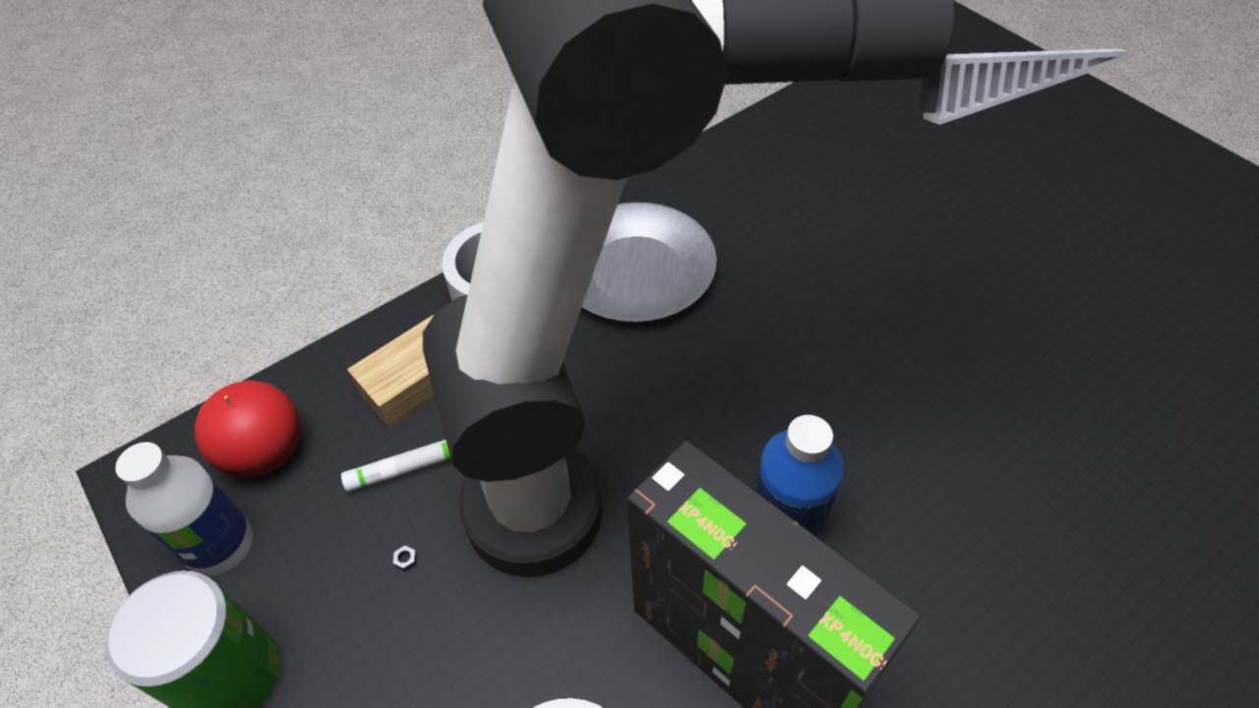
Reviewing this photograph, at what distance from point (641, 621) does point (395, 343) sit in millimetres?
326

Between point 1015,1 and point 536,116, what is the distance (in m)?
2.534

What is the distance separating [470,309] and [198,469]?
0.933 ft

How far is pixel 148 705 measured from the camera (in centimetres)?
136.7

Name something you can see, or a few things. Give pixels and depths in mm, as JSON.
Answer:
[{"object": "nut", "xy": [402, 553], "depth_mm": 689}, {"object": "bottle", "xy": [184, 509], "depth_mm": 617}]

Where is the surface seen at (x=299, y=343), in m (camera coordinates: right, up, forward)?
(-0.677, 0.021, 1.789)

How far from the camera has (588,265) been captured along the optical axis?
462 millimetres

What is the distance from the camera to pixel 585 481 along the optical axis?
689 mm

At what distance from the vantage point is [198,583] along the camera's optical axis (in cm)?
56.8

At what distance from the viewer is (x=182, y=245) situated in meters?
1.967

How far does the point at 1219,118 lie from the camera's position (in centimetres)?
212.4

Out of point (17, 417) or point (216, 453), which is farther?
point (17, 417)

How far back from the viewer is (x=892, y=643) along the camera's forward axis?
0.456 meters

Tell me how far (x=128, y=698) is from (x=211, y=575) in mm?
906

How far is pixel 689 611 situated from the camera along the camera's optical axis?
562 millimetres

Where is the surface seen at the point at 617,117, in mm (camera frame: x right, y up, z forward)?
(-5, 100, 368)

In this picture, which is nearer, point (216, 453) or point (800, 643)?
point (800, 643)

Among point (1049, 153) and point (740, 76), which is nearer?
point (740, 76)
